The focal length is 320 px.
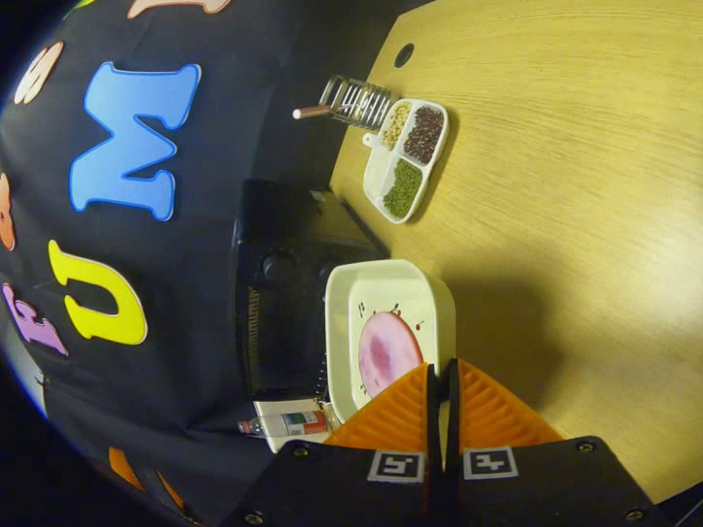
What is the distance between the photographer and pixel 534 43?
7.11 inches

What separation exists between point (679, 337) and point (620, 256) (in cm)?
7.3

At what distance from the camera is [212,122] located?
1.662 ft

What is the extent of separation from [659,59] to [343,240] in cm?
38.3

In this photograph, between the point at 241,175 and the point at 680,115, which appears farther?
the point at 241,175

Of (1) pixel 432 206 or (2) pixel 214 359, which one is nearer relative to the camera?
(1) pixel 432 206

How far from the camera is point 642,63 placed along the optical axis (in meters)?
0.096

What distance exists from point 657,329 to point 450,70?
37.6 centimetres

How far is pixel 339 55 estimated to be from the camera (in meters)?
0.491

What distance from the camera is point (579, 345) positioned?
0.548 ft

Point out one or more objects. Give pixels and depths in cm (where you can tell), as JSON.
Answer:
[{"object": "white plate", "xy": [387, 283], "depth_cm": 20.1}, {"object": "wire holder", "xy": [355, 102]}, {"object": "wooden table", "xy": [639, 220], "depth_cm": 12.6}, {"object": "dark electric oven", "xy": [289, 298], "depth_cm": 39.7}]

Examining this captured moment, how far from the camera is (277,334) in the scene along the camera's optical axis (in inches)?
17.02

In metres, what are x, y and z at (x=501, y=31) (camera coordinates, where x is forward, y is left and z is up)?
(0.215, -0.138, 0.282)

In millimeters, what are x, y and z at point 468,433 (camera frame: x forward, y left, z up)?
(82, -32, -63)

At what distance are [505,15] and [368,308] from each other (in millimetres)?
372

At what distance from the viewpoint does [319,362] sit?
19.59 inches

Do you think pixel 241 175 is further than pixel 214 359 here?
No

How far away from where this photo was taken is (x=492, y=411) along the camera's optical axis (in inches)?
3.55
